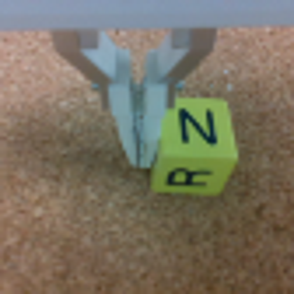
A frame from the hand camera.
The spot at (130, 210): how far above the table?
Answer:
About 0.0 inches
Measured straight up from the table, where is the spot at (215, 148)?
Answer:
About 1.0 inches
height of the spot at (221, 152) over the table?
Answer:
About 1.0 inches
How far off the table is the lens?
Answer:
About 6.4 inches
